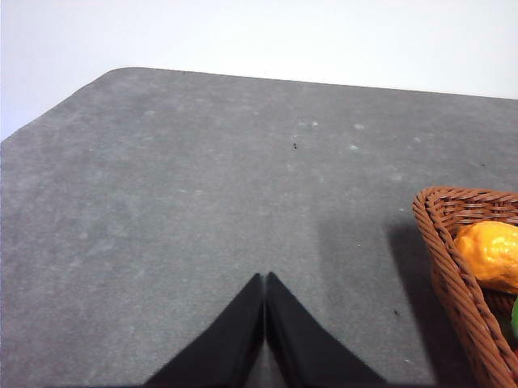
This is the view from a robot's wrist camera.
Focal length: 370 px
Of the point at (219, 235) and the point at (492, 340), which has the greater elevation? The point at (492, 340) is higher.
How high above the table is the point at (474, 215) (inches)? Its height is 2 inches.
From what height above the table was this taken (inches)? It's 8 inches up.
